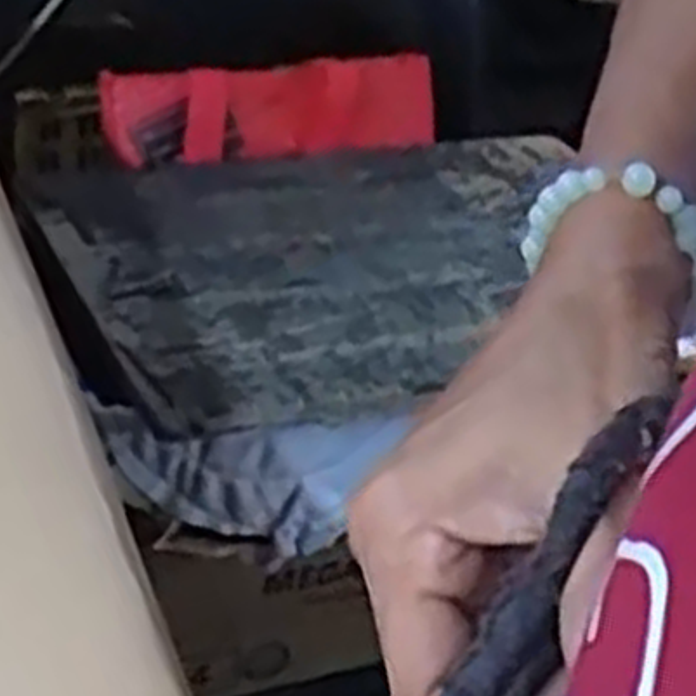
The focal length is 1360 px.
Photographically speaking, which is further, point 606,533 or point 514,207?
point 514,207

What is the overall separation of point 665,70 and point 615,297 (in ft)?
0.258

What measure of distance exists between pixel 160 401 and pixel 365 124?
33.8 centimetres

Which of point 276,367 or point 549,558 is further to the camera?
point 276,367

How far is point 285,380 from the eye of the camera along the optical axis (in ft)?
2.066

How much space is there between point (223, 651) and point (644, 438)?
0.508m

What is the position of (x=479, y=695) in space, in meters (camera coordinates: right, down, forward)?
(0.024, 0.064, 0.254)

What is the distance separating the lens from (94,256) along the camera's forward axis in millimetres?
712

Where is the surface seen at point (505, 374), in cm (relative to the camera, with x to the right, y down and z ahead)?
(3.3, 0.5, 28.9)

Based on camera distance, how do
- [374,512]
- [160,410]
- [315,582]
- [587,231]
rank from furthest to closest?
[315,582]
[160,410]
[587,231]
[374,512]

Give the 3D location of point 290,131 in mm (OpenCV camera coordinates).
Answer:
(-37, -141, 874)

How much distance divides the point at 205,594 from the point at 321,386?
0.144 metres

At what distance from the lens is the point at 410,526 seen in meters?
0.281

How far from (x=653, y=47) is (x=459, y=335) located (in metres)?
0.354

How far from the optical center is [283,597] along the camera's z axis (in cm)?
72.4

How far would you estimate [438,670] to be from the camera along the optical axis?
27.7 cm

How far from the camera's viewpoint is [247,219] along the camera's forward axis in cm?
77.6

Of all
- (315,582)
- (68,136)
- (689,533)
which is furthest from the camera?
(68,136)

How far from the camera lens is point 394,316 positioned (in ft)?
2.289

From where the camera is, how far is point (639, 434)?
0.260 m

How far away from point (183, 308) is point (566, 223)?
37.9cm

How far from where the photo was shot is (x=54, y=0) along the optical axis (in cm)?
86.7

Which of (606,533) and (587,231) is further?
(587,231)
